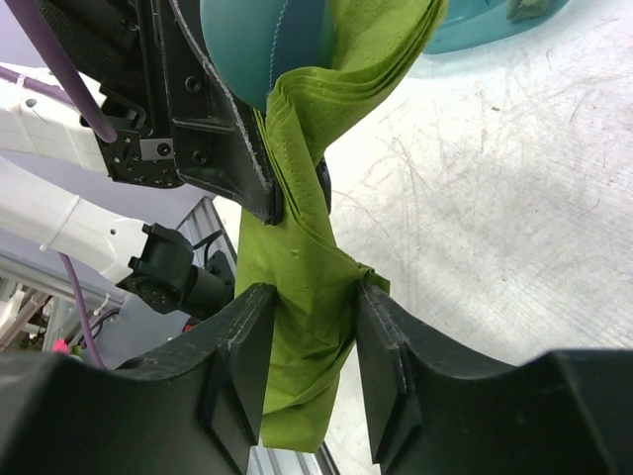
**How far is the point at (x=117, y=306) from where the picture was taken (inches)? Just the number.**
30.4

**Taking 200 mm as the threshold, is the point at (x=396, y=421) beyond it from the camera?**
no

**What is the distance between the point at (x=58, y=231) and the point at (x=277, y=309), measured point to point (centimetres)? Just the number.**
35.5

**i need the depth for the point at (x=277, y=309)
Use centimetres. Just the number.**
14.1

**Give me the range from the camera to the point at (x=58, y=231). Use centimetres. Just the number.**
39.4

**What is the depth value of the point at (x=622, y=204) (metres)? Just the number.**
0.281

